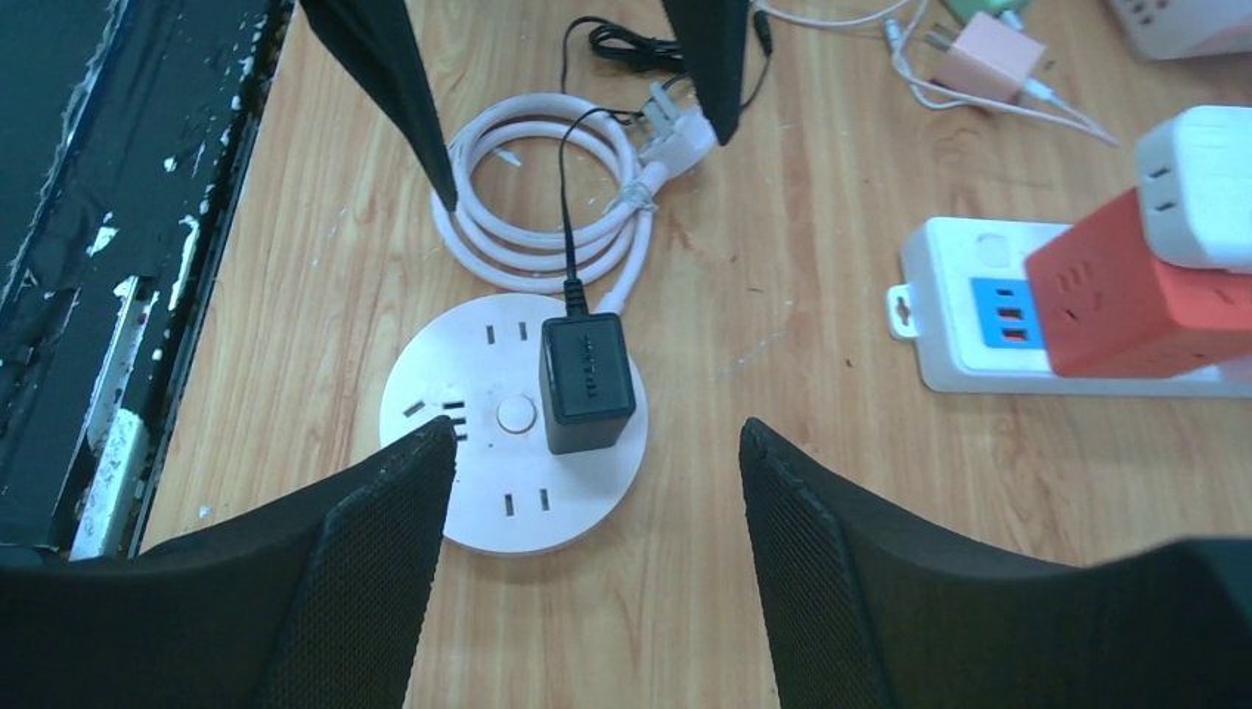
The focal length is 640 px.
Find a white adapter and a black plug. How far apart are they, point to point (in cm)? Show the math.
White adapter: at (532, 495), depth ~ 23.0 cm
Black plug: at (585, 365), depth ~ 19.8 cm
Difference across the image ~ 5.2 cm
Depth difference = 23.0 - 19.8 = 3.2 cm
Straight-line distance = sqrt(difference across the image**2 + depth difference**2) = sqrt(5.2**2 + 3.2**2) = 6.1 cm
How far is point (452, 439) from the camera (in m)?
0.145
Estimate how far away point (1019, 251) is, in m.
0.293
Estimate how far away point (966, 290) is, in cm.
28.3
